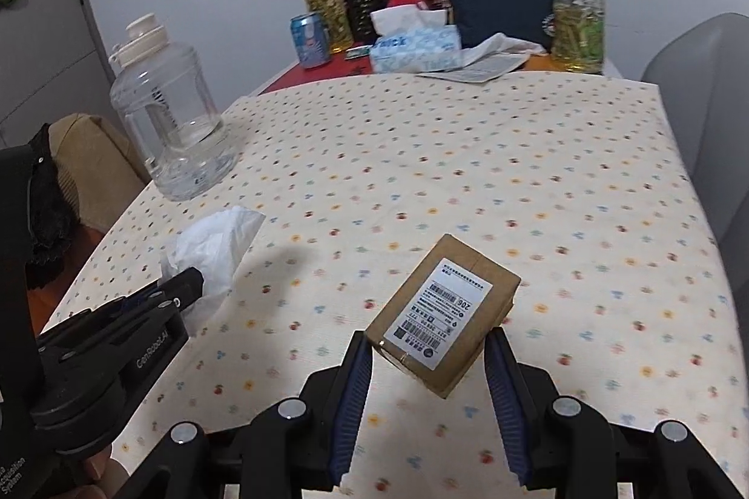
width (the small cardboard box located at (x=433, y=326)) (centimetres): 3.2
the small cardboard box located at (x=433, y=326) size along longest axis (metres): 0.045
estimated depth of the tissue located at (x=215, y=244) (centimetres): 19.6
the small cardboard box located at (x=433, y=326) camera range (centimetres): 11.6
